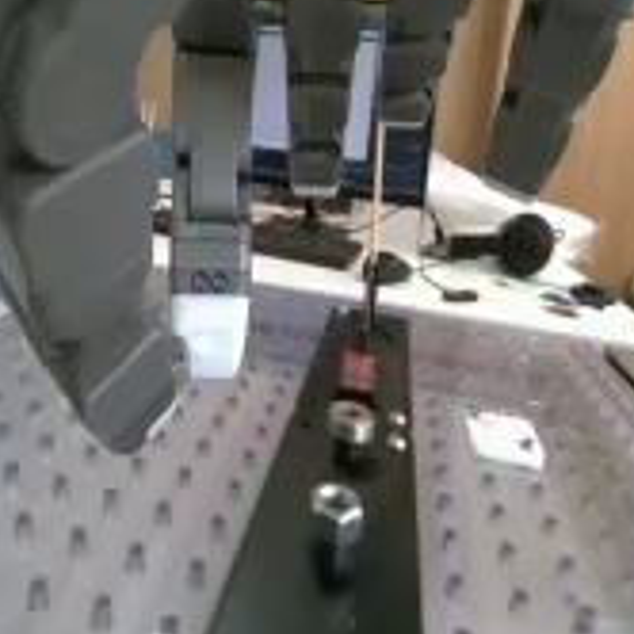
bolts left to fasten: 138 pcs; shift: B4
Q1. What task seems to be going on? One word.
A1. Assembly

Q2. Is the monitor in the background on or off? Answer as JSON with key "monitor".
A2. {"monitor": "on"}

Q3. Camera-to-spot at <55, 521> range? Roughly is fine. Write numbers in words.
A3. two hundred thirteen millimetres

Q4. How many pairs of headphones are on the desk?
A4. Just one

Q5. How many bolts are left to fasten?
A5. 138 pcs

